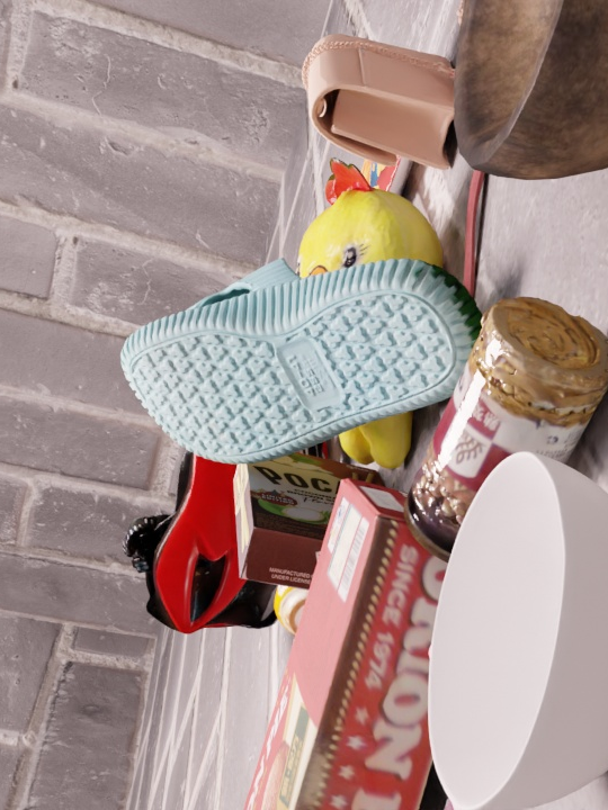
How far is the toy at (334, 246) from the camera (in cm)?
71.1
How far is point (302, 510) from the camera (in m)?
0.661
